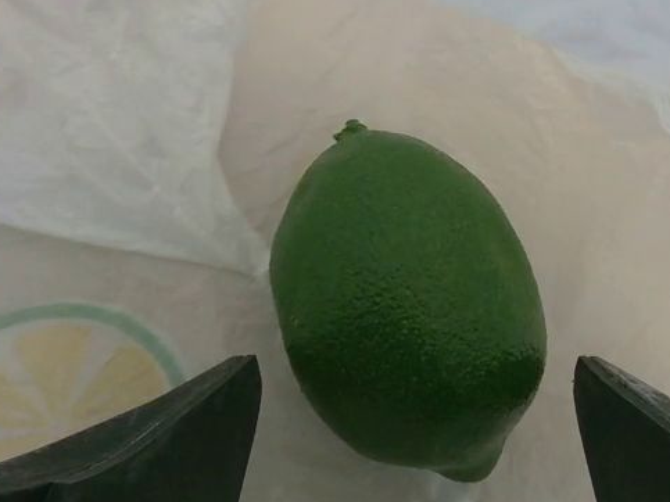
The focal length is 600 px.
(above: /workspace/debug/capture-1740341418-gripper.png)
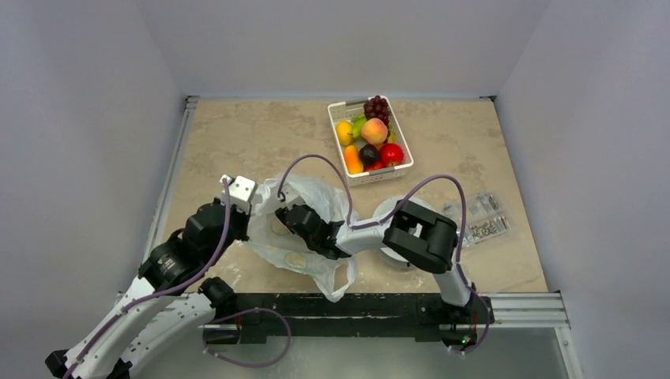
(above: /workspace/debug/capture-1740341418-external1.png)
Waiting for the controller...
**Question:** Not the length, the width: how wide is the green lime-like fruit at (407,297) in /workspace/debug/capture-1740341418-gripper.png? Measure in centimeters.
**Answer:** 7.3 centimetres

